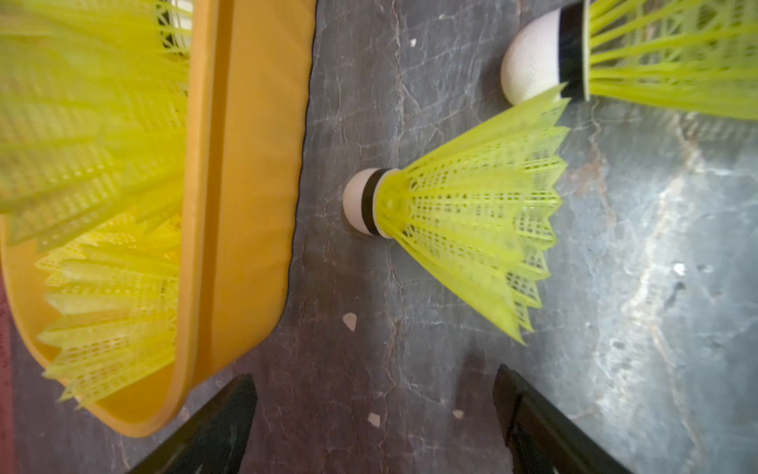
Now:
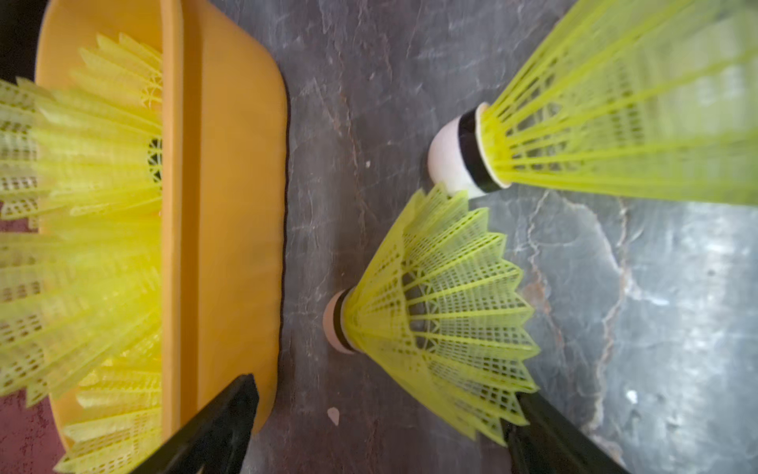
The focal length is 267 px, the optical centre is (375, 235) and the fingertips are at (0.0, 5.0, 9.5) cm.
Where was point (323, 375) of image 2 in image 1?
[341, 280]
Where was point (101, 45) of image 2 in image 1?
out of view
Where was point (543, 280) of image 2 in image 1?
[602, 159]
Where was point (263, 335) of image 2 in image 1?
[278, 230]
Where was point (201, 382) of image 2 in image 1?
[220, 251]
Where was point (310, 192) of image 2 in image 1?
[339, 79]
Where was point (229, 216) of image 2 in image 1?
[259, 68]
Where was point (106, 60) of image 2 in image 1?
out of view
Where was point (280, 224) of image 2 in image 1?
[303, 113]
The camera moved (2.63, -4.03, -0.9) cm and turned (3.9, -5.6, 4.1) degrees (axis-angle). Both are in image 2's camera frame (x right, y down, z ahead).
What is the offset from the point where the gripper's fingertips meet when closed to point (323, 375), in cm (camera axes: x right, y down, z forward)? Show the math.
Same point in image 1: (341, 280)
Lens distortion: small, but non-square pixels can throw off triangulation
Depth ~ 14.8 cm
Right of the camera ~ -2.9 cm
Down from the camera ~ 7.3 cm
Offset = (right, down, depth) - fingertips = (-2.9, 7.3, 14.8) - (0.0, 5.0, 9.5) = (-2.9, 2.3, 5.3) cm
Between the fingers? no
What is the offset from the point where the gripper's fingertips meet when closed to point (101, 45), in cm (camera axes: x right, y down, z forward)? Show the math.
Same point in image 1: out of view, so can't triangulate
Depth ~ 14.2 cm
Right of the camera ~ -14.7 cm
Down from the camera ~ -9.5 cm
Offset = (right, down, depth) - fingertips = (-14.7, -9.5, 14.2) - (0.0, 5.0, 9.5) = (-14.7, -14.5, 4.7) cm
Between the fingers? no
